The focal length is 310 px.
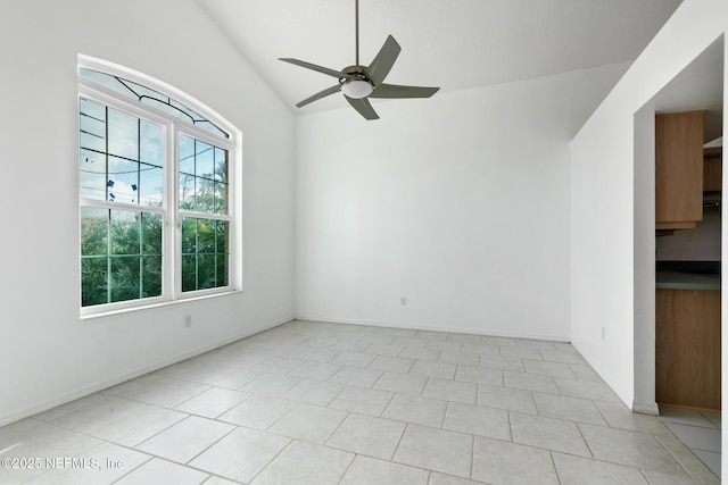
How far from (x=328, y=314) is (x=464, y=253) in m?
2.23

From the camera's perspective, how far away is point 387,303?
452 centimetres

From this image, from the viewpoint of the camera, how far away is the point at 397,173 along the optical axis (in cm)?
444

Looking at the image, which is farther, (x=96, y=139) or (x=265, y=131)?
(x=265, y=131)

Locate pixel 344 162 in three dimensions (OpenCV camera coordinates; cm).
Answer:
(-30, -121, 475)

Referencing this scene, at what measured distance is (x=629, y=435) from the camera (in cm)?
187

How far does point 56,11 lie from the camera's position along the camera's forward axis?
224cm

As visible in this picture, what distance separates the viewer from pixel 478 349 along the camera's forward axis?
3508 millimetres

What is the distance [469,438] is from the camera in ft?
6.08

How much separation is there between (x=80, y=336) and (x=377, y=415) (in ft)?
7.56

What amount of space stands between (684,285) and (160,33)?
15.7 feet

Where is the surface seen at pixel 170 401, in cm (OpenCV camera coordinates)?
(-143, 118, 231)

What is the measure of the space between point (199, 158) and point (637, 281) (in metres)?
4.21

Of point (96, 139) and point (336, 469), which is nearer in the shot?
point (336, 469)

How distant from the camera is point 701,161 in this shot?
6.98 feet

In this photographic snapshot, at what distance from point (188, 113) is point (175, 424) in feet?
9.91

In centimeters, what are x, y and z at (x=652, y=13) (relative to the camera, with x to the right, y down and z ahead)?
(263, -210, 286)

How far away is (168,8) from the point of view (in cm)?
306

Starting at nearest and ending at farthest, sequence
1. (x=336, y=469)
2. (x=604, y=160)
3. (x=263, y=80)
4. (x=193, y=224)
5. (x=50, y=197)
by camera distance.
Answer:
(x=336, y=469)
(x=50, y=197)
(x=604, y=160)
(x=193, y=224)
(x=263, y=80)

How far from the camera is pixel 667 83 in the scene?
1.78 metres

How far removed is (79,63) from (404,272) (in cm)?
389

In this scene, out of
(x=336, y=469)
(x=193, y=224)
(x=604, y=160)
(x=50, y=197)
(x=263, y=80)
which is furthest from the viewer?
(x=263, y=80)

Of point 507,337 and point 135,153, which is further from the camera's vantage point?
point 507,337
